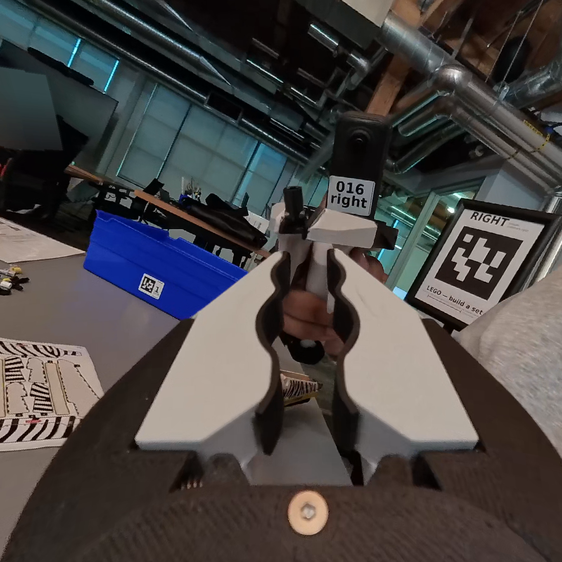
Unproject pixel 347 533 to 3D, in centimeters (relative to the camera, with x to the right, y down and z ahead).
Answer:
(1.0, 3.6, 4.7)

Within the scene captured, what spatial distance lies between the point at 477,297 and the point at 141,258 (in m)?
0.694

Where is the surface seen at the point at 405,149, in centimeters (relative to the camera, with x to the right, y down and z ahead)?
(158.7, -163.8, 402.8)

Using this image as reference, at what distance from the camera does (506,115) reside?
2304 millimetres

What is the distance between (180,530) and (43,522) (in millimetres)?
24

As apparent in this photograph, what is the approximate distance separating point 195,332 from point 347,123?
0.230 metres

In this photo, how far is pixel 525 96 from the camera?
7.557 ft

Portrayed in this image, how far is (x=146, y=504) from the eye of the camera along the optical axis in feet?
0.182

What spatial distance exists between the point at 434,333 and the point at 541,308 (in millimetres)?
274

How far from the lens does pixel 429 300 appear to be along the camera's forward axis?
0.810 m

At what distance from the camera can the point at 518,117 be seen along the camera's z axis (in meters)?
2.308

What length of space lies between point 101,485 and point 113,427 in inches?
0.46

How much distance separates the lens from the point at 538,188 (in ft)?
9.511

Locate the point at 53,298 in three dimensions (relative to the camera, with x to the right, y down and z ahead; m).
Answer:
(-0.276, 0.022, 0.444)

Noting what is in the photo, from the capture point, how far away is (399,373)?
75mm

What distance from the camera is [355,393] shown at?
0.072 m

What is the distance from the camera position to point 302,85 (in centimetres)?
444.1
